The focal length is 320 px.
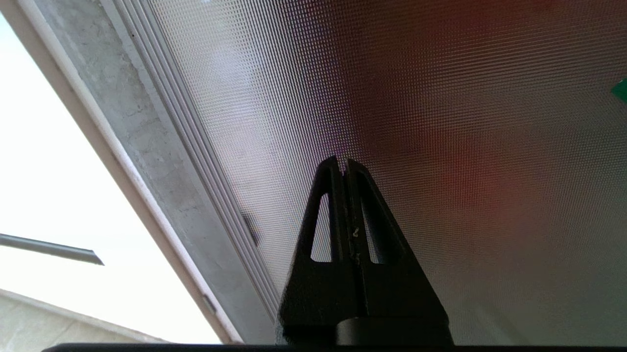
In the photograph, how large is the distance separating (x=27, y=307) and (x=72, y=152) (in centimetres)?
178.8

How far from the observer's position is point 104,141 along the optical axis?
31.83 inches

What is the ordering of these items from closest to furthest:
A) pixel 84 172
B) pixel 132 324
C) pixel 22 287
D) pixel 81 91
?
pixel 81 91, pixel 84 172, pixel 132 324, pixel 22 287

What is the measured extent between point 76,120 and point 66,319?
5.370ft

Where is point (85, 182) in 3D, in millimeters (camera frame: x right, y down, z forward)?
(-660, 19, 904)

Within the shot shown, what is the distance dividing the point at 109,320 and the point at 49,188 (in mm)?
937

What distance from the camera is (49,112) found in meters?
0.776

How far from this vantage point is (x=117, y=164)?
84.0cm

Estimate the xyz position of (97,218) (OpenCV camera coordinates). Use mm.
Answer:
(-692, 135, 1002)

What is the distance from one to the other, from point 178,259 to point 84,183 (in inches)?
14.03

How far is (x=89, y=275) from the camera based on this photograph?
134.1 centimetres

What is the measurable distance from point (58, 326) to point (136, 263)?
1179 millimetres

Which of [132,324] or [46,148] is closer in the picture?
[46,148]

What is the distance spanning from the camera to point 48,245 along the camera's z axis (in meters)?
1.381

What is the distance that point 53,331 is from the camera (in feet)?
5.677

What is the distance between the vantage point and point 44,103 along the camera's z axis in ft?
2.498

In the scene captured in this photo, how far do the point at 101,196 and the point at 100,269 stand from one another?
52.0 centimetres

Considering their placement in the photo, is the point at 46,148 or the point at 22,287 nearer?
the point at 46,148

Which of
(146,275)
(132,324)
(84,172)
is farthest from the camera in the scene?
(132,324)

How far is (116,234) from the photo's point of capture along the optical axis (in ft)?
3.342

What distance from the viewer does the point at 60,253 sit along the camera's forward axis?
1357 mm

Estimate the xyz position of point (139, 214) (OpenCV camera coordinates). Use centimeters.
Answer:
(-50.6, 11.0, 90.8)

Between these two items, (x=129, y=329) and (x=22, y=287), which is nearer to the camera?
(x=129, y=329)
